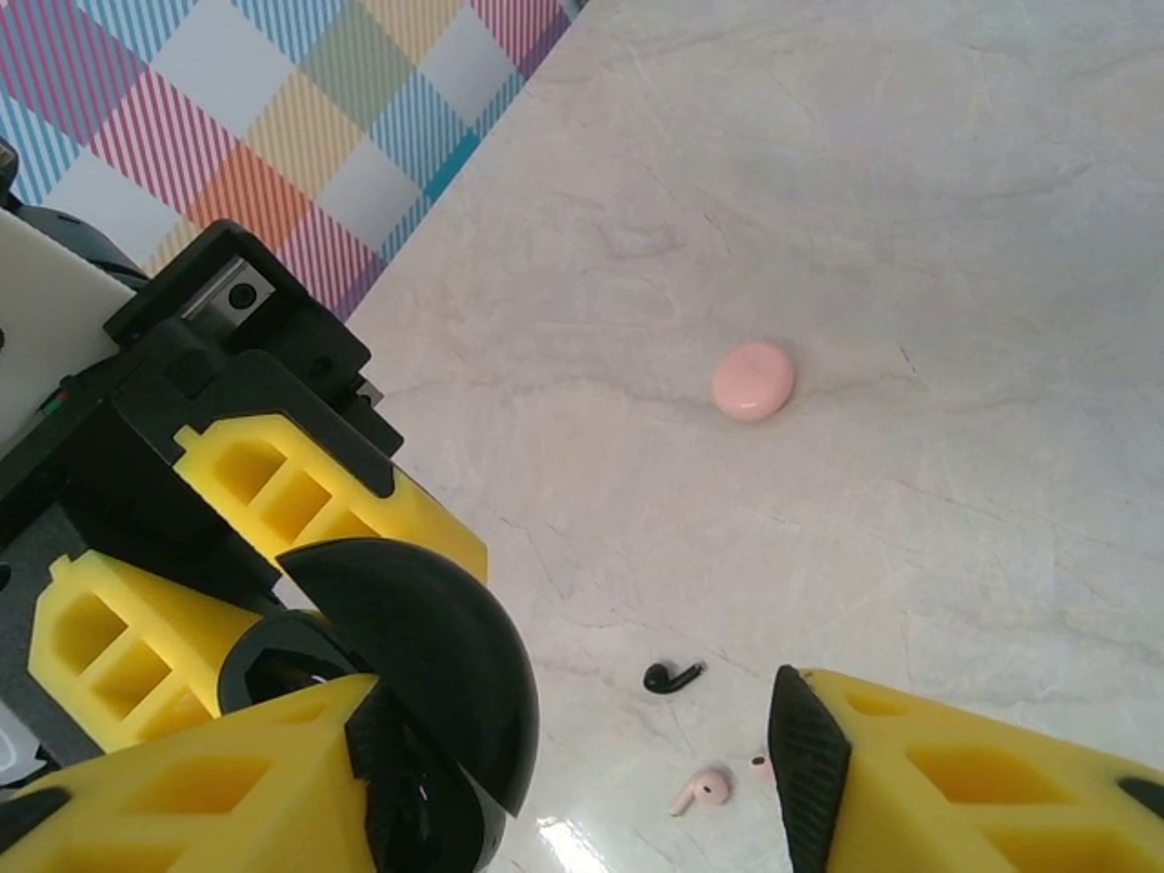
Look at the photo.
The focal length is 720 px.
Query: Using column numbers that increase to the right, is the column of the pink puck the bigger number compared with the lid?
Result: yes
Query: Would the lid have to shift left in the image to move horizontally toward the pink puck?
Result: no
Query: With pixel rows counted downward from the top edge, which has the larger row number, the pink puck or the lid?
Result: the lid
